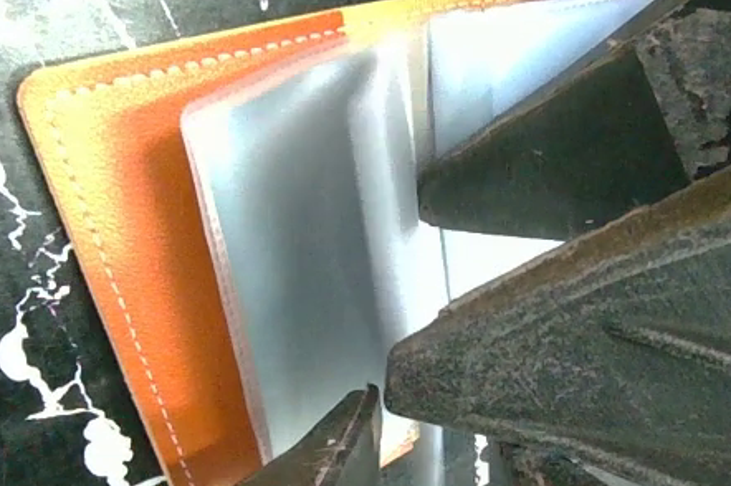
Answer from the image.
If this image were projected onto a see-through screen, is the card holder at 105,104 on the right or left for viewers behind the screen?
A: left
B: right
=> B: right
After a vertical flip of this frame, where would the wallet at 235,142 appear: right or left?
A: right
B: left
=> B: left
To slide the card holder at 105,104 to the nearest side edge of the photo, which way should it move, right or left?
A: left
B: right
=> A: left
